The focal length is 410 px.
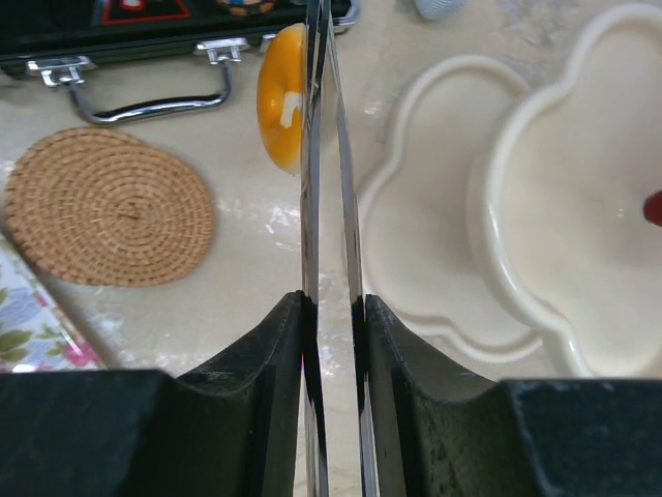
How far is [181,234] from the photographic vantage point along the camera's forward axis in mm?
286

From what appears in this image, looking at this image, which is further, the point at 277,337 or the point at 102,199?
the point at 102,199

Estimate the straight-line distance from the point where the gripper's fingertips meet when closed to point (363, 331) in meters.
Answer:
0.019

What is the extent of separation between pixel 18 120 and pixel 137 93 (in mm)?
74

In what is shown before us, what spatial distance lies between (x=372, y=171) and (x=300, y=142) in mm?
159

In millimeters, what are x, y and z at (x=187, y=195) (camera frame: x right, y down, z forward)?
(-106, -42, 285)

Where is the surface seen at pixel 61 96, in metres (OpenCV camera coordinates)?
(-0.181, -0.103, 0.262)

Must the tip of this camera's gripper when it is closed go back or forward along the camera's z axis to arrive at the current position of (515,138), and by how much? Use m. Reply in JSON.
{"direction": "forward", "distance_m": 0.055}

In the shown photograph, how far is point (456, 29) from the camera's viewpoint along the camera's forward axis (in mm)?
352

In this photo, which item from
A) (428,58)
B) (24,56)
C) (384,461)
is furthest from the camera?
(428,58)

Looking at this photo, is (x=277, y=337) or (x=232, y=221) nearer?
(x=277, y=337)

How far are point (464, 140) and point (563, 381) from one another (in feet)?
1.179

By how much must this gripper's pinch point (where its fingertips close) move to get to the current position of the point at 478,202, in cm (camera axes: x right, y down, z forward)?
(7.2, -4.4, 5.7)

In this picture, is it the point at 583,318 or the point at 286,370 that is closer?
the point at 286,370

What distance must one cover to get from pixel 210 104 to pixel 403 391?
27.4cm

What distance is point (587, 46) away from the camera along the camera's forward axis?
226mm

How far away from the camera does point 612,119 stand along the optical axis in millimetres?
250

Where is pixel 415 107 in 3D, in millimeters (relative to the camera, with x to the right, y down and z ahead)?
(63, -122, 335)

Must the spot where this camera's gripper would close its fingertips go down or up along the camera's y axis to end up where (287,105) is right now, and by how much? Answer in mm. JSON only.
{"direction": "up", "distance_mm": 87}

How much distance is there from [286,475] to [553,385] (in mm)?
77

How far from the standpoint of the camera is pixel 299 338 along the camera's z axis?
11.6 cm

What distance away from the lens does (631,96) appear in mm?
256

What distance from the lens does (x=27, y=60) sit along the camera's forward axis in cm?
22.6

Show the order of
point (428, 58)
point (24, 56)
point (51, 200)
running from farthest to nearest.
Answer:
point (428, 58), point (51, 200), point (24, 56)

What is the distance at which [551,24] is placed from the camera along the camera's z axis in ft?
1.266

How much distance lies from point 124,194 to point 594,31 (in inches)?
11.97

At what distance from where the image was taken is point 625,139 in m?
0.255
